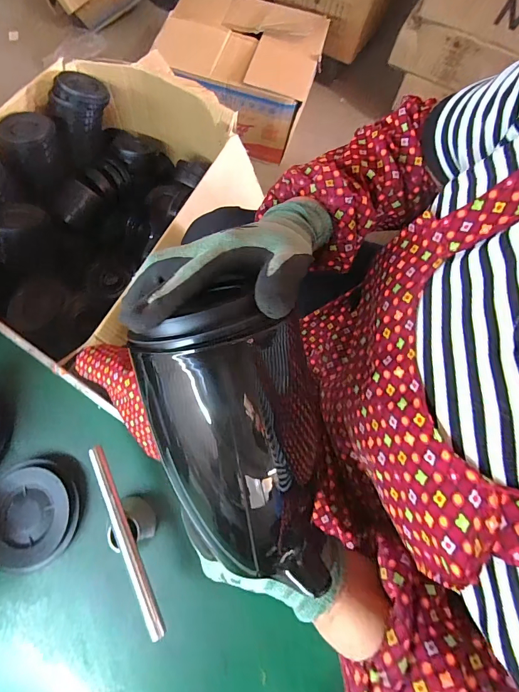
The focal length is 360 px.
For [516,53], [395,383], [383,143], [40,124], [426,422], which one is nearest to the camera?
[426,422]

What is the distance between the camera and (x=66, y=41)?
1620mm

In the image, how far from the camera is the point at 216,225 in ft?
1.709

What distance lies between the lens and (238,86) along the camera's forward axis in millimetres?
1139

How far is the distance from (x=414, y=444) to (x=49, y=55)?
8.444 ft

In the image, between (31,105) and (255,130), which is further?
(255,130)

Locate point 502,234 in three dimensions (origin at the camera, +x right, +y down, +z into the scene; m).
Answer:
(0.152, -0.078, 0.249)

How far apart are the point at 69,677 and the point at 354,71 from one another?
6.712 feet

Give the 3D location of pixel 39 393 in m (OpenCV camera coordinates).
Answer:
(-0.331, 0.063, 0.511)

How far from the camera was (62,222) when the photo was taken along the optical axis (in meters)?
0.705

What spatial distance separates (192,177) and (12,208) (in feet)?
1.320

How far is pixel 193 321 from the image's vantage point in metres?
0.219

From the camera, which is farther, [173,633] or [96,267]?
[96,267]

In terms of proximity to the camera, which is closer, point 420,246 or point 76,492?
point 420,246

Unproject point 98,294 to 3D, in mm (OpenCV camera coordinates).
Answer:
(-376, -130, 770)

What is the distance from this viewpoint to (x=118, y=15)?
1.567m

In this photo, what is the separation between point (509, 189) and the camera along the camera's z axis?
24.9 centimetres

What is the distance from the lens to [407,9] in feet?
4.628

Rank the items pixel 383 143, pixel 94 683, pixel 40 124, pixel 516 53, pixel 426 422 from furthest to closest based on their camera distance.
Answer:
pixel 516 53 → pixel 40 124 → pixel 94 683 → pixel 383 143 → pixel 426 422

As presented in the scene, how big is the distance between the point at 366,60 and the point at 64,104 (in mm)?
1432

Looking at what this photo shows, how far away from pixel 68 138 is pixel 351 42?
136.3 cm

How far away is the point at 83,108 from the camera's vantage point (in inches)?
26.86

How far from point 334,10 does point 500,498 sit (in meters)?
1.851
